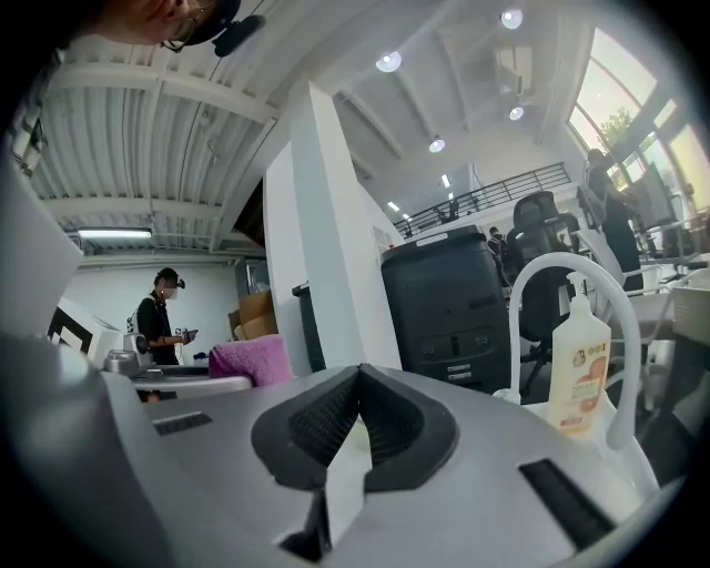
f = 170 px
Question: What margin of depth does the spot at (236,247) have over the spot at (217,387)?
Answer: 2.89 meters

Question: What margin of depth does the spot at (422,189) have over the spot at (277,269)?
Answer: 4.10 meters

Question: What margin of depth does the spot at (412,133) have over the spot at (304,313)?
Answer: 3.05 meters

